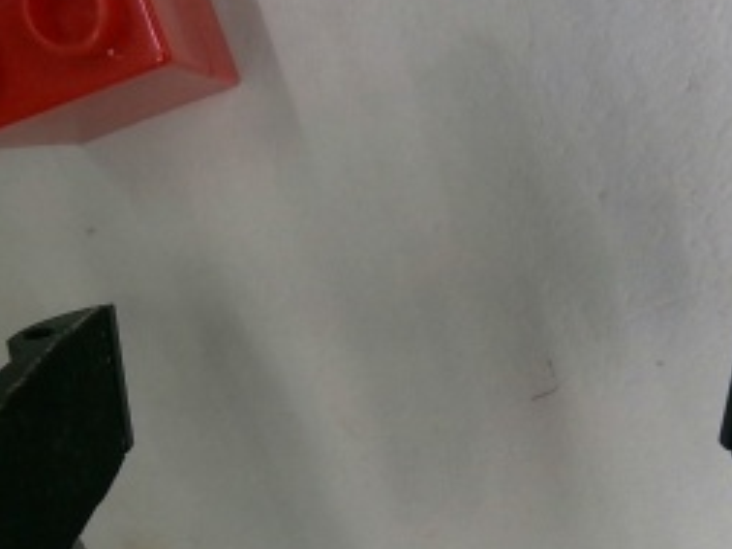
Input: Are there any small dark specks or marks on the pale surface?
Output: Yes, a few
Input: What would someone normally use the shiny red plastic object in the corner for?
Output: Building things in play
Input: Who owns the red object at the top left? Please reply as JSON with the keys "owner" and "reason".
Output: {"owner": null, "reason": "The photo doesn't show who owns it, so I can't tell."}
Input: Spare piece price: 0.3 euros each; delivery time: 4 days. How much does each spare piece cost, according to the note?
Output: 0.3 euros
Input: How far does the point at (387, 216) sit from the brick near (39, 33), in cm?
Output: 6.1
